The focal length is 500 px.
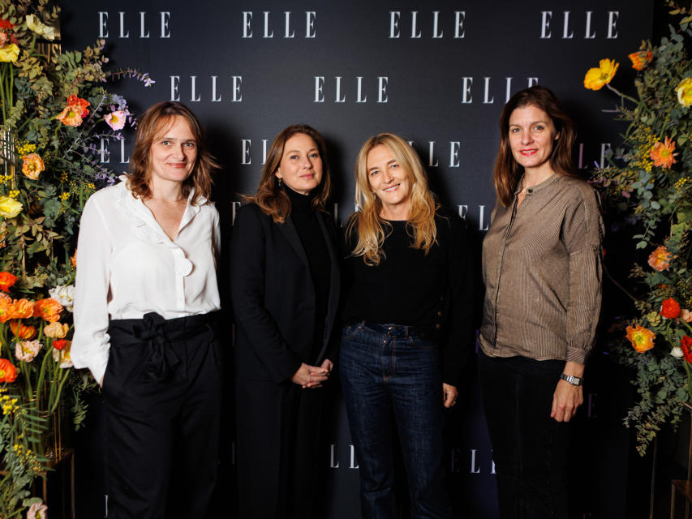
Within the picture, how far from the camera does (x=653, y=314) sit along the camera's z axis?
1893mm

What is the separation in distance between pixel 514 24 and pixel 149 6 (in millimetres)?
1608

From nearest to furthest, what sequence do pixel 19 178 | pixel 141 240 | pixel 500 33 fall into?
pixel 141 240
pixel 19 178
pixel 500 33

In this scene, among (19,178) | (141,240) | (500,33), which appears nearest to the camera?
(141,240)

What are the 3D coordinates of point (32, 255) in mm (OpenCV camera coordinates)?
(-1248, -18, 1949)

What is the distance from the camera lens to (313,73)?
7.26 ft

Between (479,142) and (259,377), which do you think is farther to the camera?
(479,142)

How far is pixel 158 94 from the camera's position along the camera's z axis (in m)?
2.21

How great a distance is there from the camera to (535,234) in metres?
1.66

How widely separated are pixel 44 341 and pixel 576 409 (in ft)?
6.26

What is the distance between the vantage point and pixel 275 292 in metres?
1.79

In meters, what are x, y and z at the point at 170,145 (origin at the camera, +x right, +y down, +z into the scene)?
(-0.60, -0.39, 1.68)

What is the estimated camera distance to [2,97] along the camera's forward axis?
1840 millimetres

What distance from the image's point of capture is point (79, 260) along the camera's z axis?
5.25ft

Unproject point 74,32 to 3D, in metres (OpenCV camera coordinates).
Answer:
(-1.21, -1.01, 2.17)

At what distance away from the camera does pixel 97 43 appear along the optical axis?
2041mm

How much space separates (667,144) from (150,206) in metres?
1.82

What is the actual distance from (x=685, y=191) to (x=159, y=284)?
1853 mm

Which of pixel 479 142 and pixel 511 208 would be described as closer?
pixel 511 208

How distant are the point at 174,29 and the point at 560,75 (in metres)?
1.71

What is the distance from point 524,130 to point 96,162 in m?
1.72

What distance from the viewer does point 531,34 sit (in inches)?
86.5
